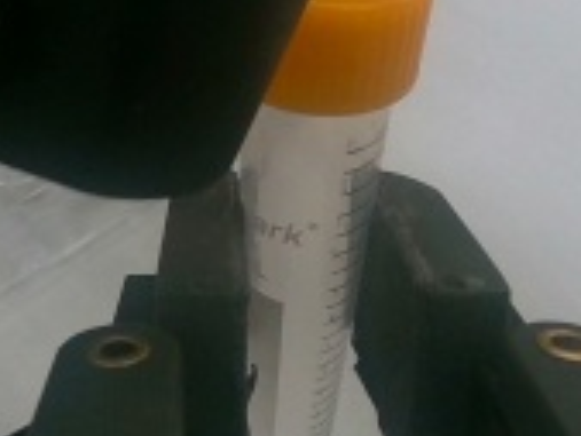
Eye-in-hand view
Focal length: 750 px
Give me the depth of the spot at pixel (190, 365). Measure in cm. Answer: Approximately 7.6 centimetres.
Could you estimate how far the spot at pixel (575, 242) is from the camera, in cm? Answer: 24.2 centimetres, roughly.
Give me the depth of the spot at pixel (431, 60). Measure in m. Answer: Looks like 0.314 metres.
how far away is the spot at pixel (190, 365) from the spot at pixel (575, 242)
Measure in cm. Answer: Around 19.4 centimetres, point to point.
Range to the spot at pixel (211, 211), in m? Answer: Around 0.089 metres.
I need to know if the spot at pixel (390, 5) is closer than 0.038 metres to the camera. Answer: Nope
